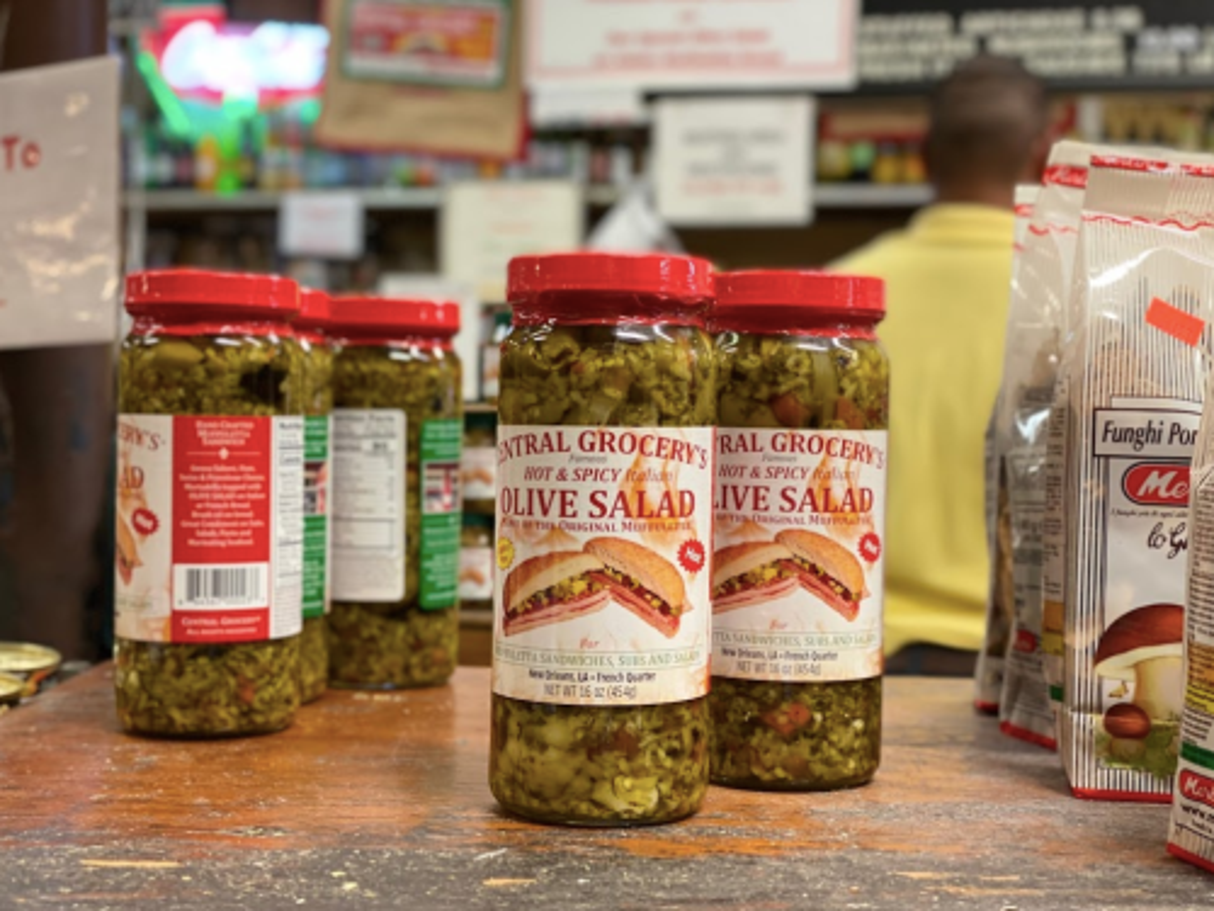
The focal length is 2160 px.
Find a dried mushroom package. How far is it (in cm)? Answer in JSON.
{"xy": [1030, 433], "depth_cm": 75.2}
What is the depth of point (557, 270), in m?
0.619
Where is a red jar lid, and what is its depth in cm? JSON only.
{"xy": [610, 273], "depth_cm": 61.7}
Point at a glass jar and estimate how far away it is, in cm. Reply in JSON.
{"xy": [603, 540], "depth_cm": 61.3}
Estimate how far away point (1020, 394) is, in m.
0.764
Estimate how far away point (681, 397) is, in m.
0.622
